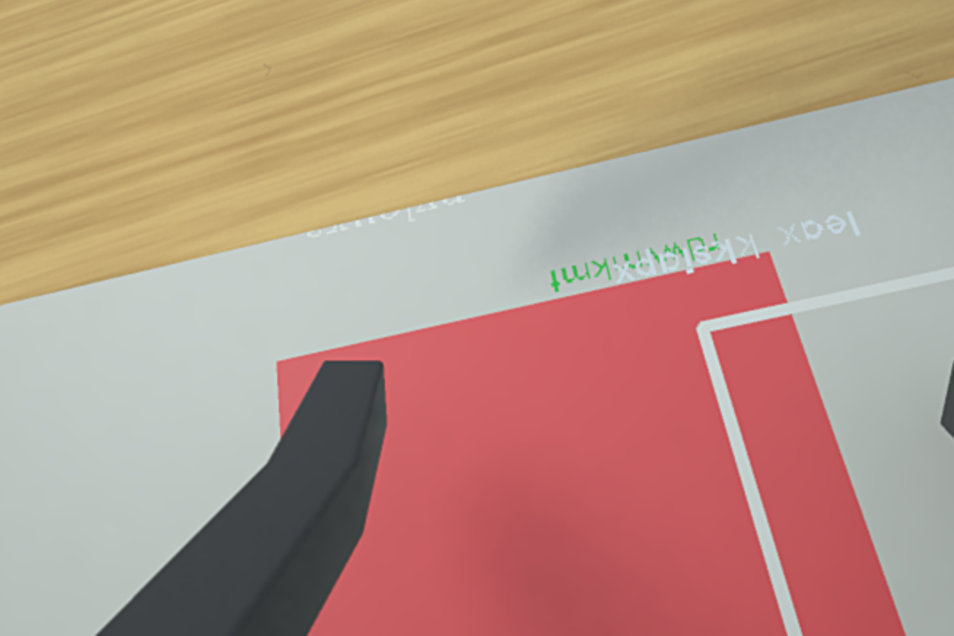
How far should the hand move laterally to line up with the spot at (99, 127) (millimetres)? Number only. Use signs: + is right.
-118
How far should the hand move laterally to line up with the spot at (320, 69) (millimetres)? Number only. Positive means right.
-66
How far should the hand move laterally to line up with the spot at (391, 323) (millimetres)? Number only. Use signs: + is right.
-45
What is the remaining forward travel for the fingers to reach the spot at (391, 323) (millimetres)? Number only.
34
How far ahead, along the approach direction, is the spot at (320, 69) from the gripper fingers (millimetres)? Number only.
81
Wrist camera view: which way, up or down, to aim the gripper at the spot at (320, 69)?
up
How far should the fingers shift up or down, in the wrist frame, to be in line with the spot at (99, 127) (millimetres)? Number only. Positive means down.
-22
